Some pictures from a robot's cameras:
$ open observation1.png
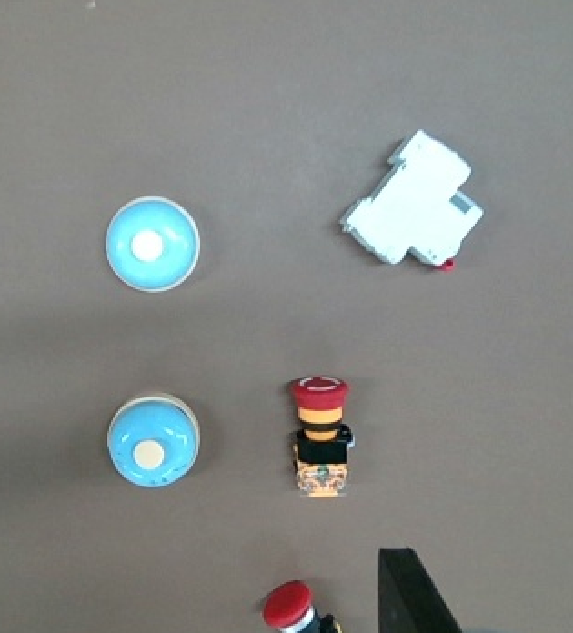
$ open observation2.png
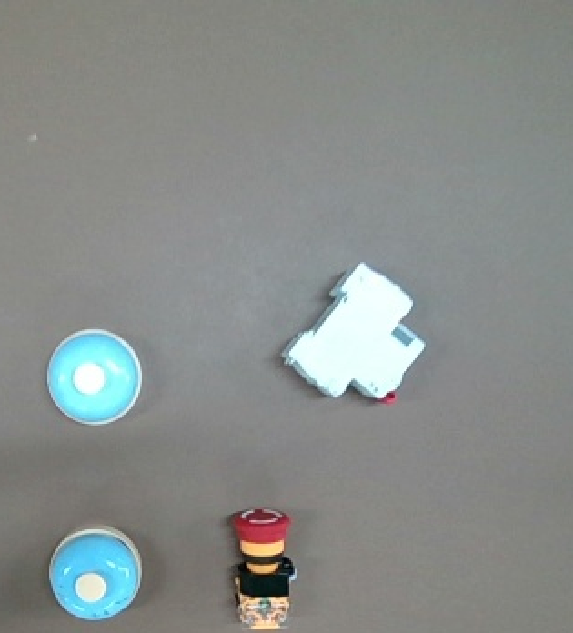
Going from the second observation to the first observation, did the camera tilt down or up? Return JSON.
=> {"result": "down"}
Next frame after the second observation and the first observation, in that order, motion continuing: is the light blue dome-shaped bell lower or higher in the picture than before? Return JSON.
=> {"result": "higher"}
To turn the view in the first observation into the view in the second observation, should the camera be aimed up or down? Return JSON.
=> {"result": "up"}
